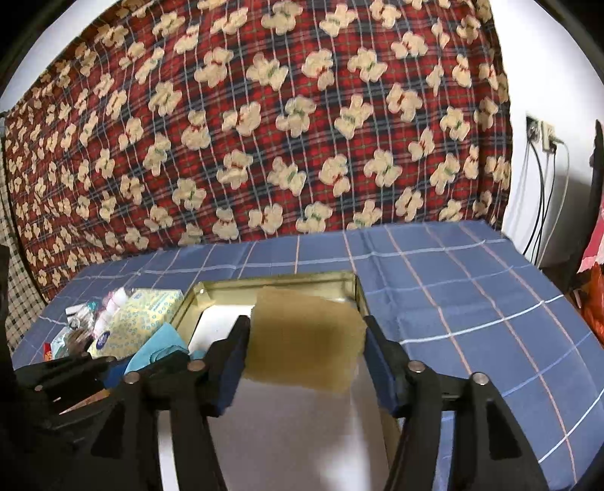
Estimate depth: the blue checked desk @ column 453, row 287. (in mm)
I'd estimate 278 mm.
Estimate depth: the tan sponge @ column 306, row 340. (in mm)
I'd estimate 100 mm.
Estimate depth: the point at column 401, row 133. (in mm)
I'd estimate 365 mm.
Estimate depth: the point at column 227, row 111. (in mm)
I'd estimate 334 mm.
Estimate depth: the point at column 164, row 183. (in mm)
I'd estimate 393 mm.
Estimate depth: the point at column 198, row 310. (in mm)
I'd estimate 262 mm.
